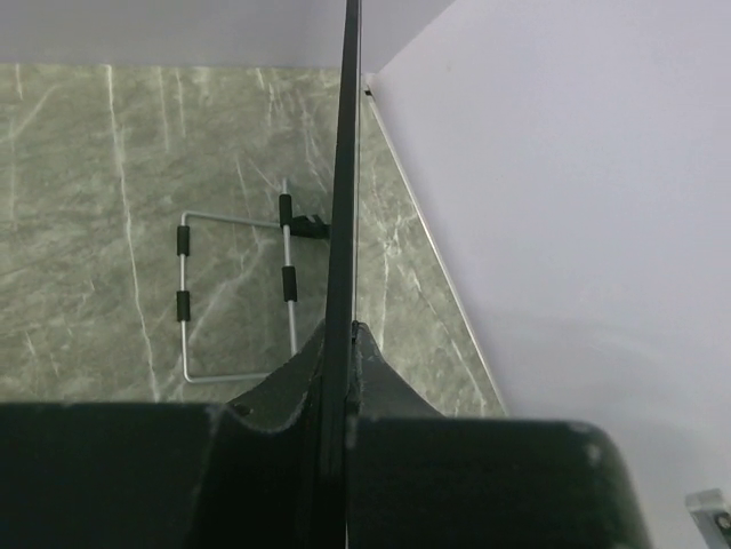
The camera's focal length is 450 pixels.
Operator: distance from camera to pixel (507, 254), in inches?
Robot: 23.9in
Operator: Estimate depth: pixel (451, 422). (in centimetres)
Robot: 3.4cm
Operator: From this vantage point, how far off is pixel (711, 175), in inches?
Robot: 17.0in
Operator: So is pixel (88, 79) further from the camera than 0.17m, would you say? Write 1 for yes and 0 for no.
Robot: 1
